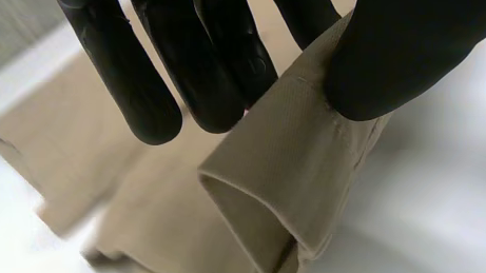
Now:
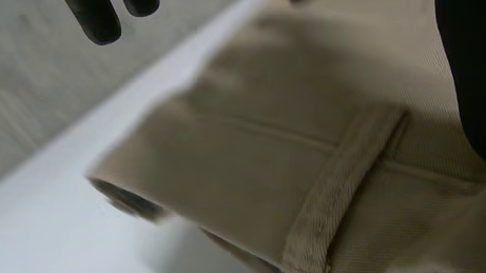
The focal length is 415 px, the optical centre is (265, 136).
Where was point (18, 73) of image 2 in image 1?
out of view
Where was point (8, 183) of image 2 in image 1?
[18, 65]
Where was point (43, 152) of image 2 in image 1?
[42, 43]
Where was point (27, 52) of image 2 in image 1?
out of view
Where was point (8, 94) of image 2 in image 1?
out of view
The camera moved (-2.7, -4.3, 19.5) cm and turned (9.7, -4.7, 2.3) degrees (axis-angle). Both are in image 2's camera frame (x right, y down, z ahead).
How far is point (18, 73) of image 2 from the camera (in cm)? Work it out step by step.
Same point in image 1: out of view, so can't triangulate
Depth by eye ≈ 55.4 cm
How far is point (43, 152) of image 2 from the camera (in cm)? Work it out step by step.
Same point in image 1: (42, 43)
Lens distortion: small
With the camera's turn undone = (42, 43) rotated by (-9.7, 4.7, -2.3) degrees = (86, 125)
Parallax in x = 86 − 43 = 43 px
Pixels from centre = 86 − 265 = -179 px
Depth = (focal length × move right − pixels from centre × move ahead) / parallax = (415 × (-2.7) − (-179) × 19.5) / 43 = (-1120.5 − (-3490.5)) / 43 = 2370 / 43 = 55.1 cm
